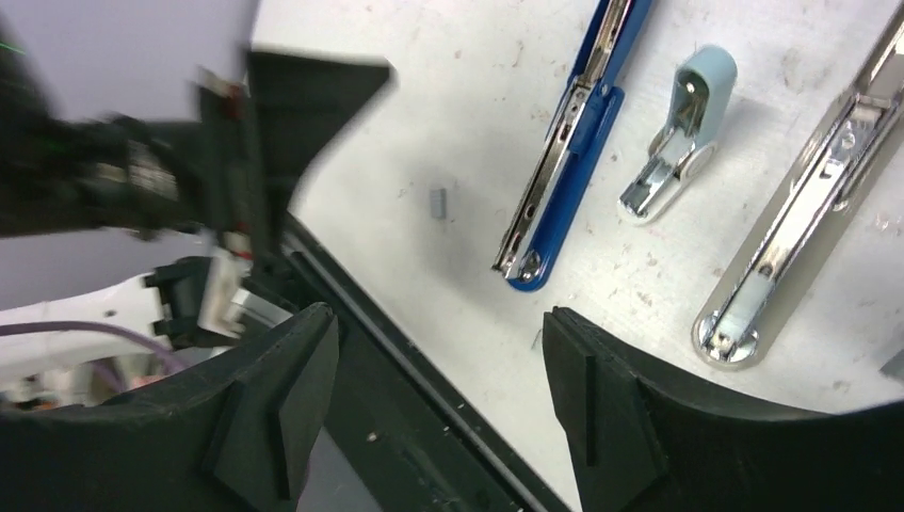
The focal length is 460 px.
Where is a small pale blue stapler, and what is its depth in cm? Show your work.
Pixel: (676, 139)
Endpoints: (662, 127), (713, 151)
Span in pixels = sqrt((713 - 662)^2 + (151 - 127)^2) = 56 px
True span: about 3.0 cm
Distance from the camera = focal length * true span / span in pixels = 460 * 3.0 / 56 = 24.6 cm
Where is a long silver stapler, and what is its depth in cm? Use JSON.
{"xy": [800, 214], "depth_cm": 21.9}
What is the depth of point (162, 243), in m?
0.710
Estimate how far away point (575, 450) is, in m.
0.121
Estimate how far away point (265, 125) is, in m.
0.220
